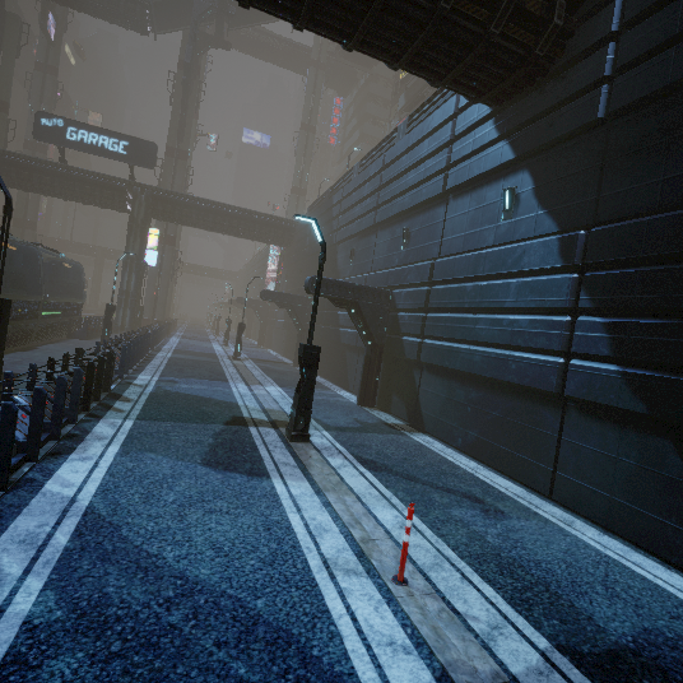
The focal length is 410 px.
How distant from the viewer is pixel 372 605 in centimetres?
458

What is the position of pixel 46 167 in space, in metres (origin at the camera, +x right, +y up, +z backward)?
(-22.01, 13.00, -30.85)

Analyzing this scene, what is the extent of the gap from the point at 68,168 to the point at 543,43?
3452cm

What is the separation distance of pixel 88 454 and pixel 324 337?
700 inches

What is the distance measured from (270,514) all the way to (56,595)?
9.42ft

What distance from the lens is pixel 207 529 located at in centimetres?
569

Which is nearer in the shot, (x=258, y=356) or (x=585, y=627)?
(x=585, y=627)

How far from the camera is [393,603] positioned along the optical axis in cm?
470

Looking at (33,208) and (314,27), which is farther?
(33,208)

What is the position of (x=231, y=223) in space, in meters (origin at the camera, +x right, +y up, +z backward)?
(-9.58, 10.28, -35.69)

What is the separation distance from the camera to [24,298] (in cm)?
2069

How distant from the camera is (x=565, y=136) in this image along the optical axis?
9478mm

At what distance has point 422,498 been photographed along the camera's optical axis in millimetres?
7890

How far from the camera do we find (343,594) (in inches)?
185

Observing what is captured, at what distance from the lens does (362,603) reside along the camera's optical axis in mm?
4594

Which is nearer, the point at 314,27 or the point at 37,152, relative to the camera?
the point at 314,27

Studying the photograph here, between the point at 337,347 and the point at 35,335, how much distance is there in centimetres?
1558

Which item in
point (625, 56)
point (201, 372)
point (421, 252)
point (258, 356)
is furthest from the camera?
point (258, 356)

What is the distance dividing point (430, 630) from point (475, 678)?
626 mm

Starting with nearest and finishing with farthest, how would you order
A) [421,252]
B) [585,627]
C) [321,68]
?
1. [585,627]
2. [421,252]
3. [321,68]

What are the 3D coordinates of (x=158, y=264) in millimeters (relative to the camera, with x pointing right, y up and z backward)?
(-19118, 8080, -43089)

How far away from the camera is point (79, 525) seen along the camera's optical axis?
17.6ft

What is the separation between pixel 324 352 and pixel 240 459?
16767mm
